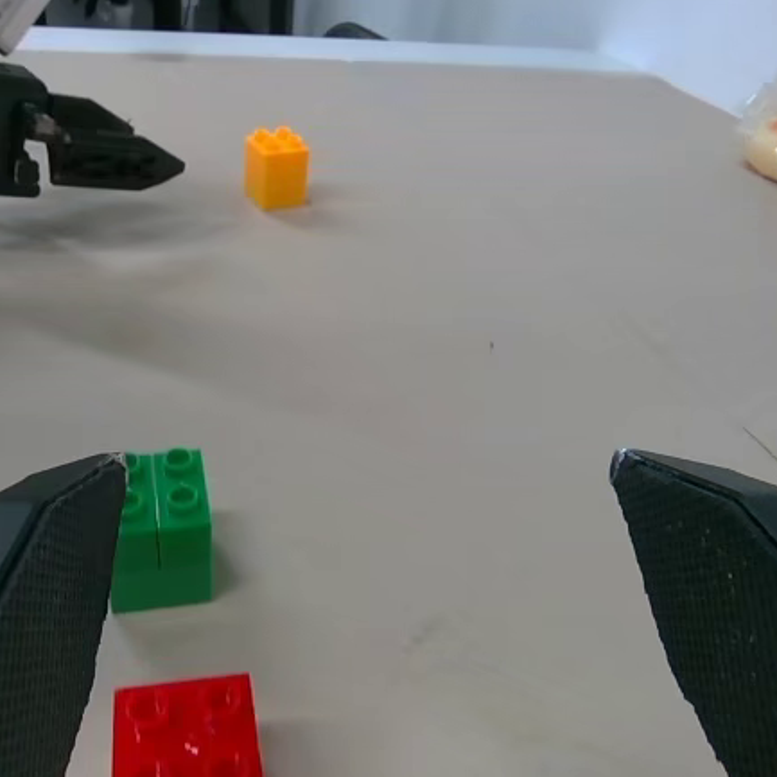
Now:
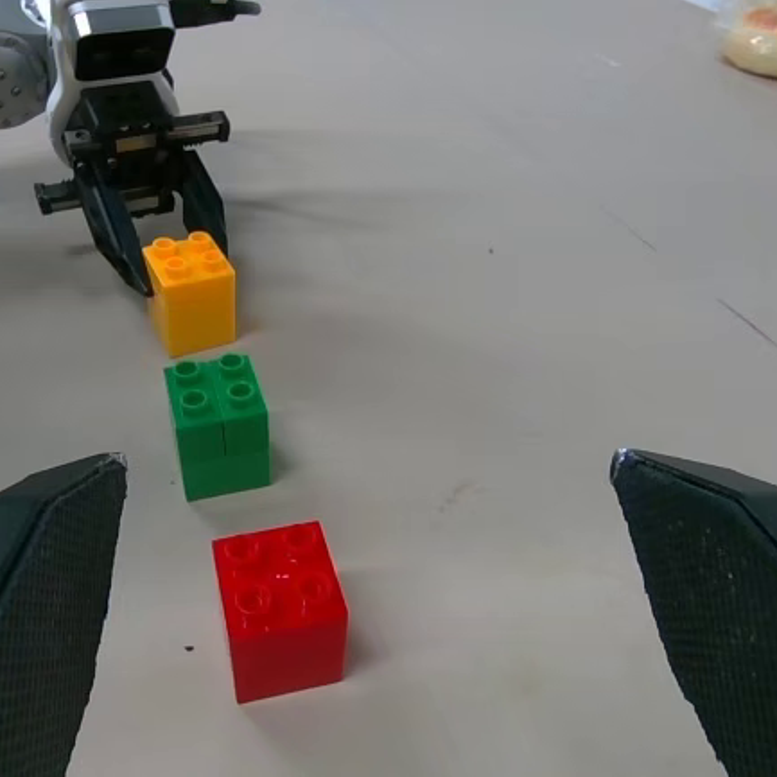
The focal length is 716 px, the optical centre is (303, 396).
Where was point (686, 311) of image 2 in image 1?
[698, 433]
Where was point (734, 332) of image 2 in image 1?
[751, 463]
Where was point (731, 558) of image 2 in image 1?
on the gripper
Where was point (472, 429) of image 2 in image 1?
[450, 554]
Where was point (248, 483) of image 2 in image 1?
[185, 598]
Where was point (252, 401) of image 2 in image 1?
[194, 508]
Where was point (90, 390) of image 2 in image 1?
[28, 467]
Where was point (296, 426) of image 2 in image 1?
[252, 532]
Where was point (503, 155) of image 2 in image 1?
[513, 243]
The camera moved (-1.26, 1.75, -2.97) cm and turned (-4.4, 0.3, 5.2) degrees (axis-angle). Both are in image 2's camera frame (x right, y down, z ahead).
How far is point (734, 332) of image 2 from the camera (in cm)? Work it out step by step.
Same point in image 1: (751, 463)
Lens distortion: small
Without the rotation = (751, 463) rotated by (4.4, -0.3, -5.2) degrees = (747, 367)
Parallax in y = 367 − 332 = 35 px
Pixels from centre = 367 − 396 = -29 px
Depth = (focal length × move down − pixels from centre × move ahead) / parallax = (716 × 1.75 − (-29) × (-2.97)) / 35 = (1253 − 86.13) / 35 = 1166.87 / 35 = 33.3 cm
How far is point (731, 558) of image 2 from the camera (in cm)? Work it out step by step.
Same point in image 1: it moves with the camera, so can't triangulate
Depth ≈ 7.5 cm
